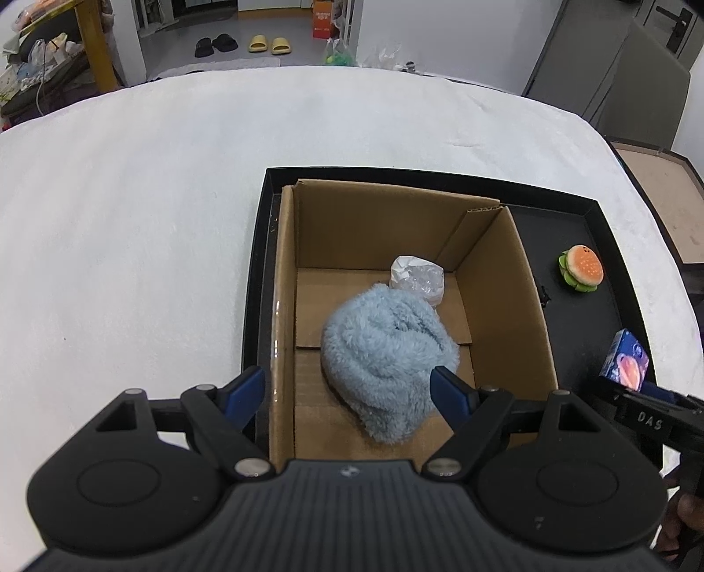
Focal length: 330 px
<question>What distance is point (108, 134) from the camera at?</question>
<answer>about 36.6cm</answer>
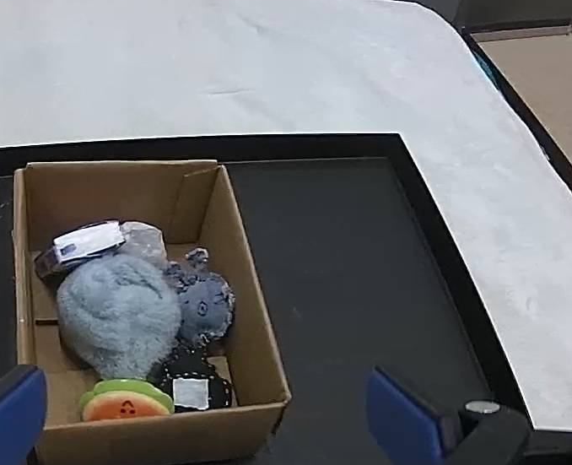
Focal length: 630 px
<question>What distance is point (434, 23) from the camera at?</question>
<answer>about 90.4cm</answer>
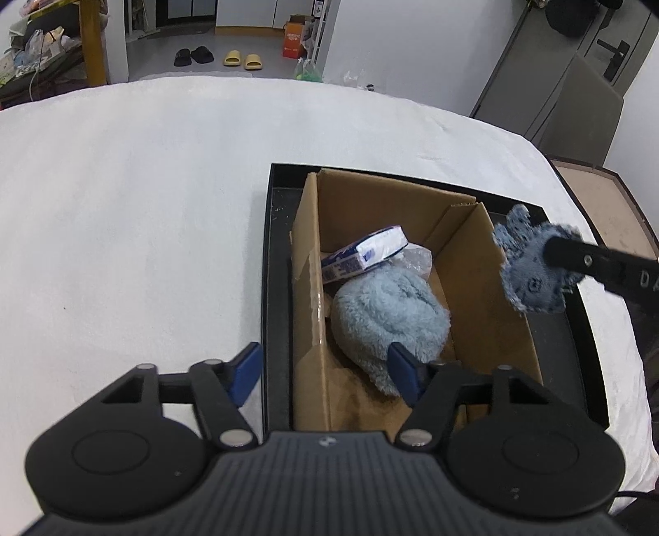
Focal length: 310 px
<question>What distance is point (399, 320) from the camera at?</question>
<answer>about 18.6cm</answer>
